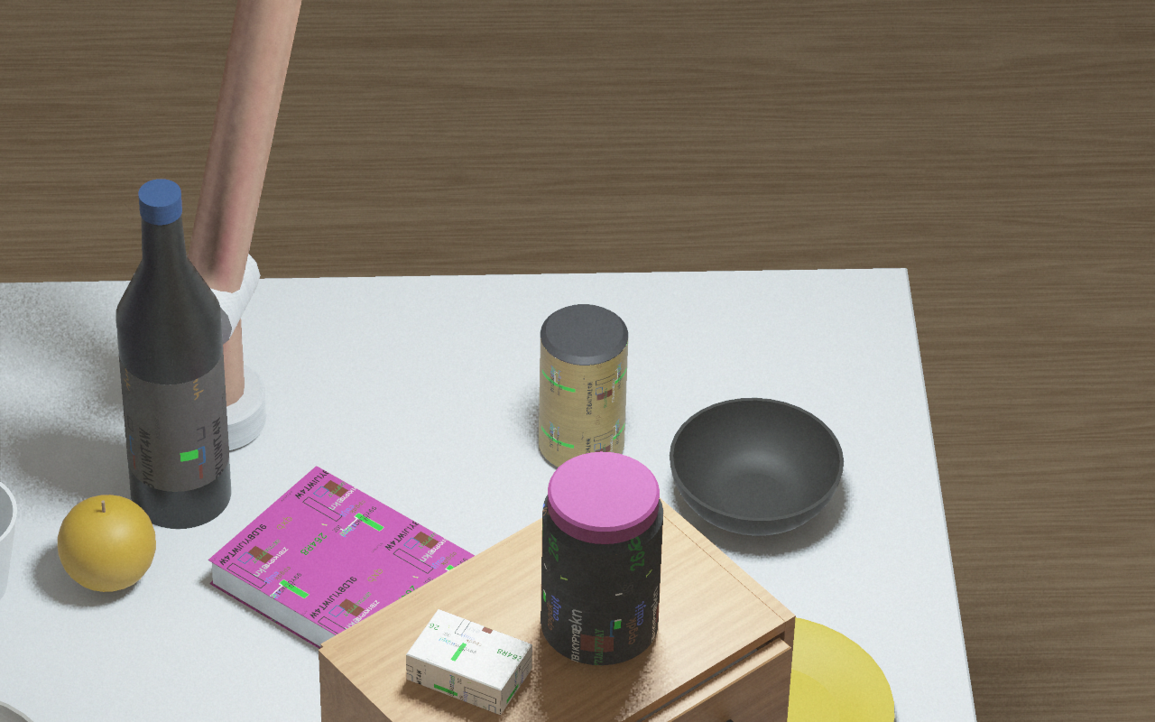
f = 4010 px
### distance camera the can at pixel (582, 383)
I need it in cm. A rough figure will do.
299 cm.

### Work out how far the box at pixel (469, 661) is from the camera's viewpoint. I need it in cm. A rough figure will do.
251 cm.

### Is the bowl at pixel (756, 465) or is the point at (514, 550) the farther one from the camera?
The bowl at pixel (756, 465).

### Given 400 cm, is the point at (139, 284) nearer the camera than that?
Yes.

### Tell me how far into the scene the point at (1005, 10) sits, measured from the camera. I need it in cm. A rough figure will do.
485 cm.

